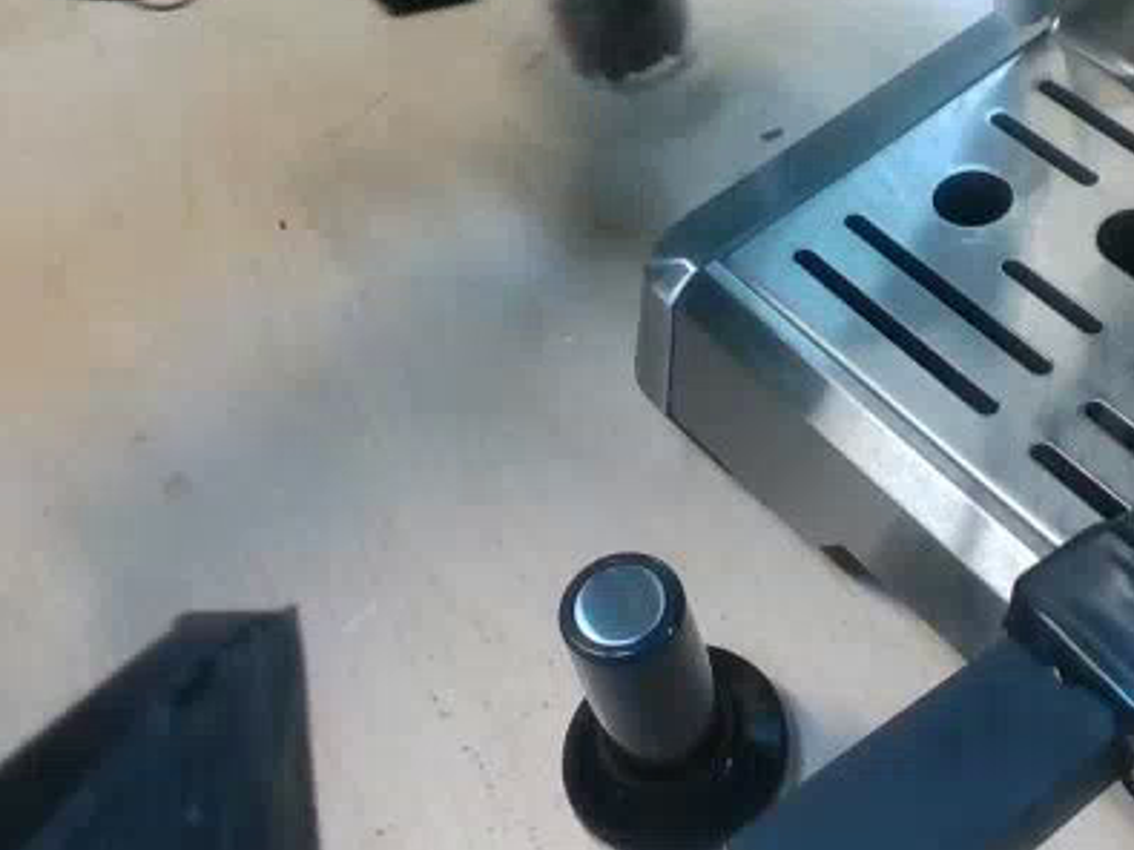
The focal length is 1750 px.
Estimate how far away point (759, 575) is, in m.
0.418
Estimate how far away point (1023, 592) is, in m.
0.221
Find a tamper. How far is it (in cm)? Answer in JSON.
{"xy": [641, 690], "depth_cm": 34.0}
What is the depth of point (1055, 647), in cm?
21.7
